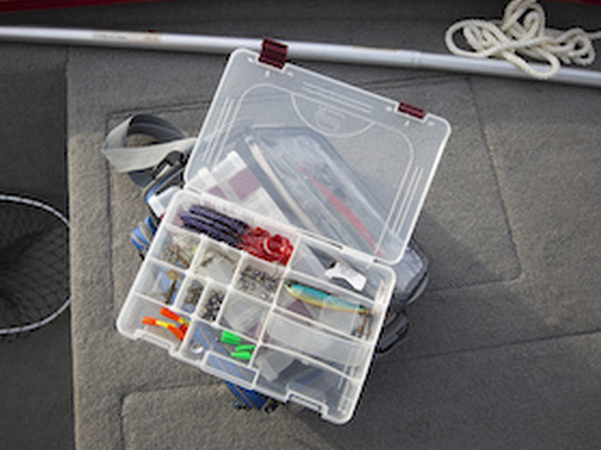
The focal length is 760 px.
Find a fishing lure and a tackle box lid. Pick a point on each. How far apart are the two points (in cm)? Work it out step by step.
Fishing lure: pixel (322, 298), depth ≈ 87.4 cm
Tackle box lid: pixel (317, 153), depth ≈ 97.2 cm
Gap in the image plane ≈ 17.4 cm
Depth gap = 97.2 − 87.4 = 9.8 cm
Distance = √(gap in the image plane² + depth gap²) = √(17.4² + 9.8²) = 20.0 cm
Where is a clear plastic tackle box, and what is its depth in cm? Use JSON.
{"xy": [285, 235], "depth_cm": 89.9}
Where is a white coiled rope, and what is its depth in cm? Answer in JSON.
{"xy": [533, 24], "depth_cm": 118.4}
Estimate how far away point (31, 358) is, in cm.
131.0
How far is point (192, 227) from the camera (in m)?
0.89
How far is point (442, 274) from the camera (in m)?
1.07
